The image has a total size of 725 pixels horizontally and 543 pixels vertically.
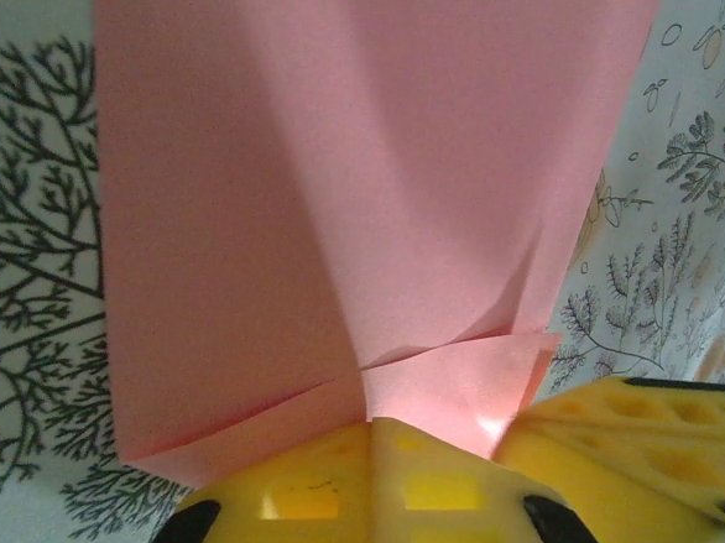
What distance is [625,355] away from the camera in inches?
6.77

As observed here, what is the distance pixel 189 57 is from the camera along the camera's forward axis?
0.05 metres

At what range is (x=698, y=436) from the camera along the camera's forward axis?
0.309ft

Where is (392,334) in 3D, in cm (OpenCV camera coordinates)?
(0.5, 1.1, 8.7)

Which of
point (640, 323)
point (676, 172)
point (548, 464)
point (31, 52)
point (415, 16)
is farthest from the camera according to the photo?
point (640, 323)

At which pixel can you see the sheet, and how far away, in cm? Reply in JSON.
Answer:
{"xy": [358, 181], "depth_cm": 6.9}

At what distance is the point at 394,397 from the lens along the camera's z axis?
0.09 m

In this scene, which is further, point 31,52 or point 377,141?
point 377,141

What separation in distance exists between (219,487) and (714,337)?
10.79 inches

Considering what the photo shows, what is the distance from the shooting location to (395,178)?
7.3 centimetres

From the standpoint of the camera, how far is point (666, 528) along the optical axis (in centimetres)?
7.7

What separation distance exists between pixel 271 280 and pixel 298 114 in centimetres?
2.2

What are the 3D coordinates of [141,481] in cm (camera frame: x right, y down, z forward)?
(-3.0, 2.9, 6.6)

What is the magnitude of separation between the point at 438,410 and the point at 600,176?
66 millimetres

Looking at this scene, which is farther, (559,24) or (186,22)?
(559,24)

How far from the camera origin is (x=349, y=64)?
61 mm

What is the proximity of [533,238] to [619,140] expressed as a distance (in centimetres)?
3.4

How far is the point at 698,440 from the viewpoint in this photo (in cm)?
9.2
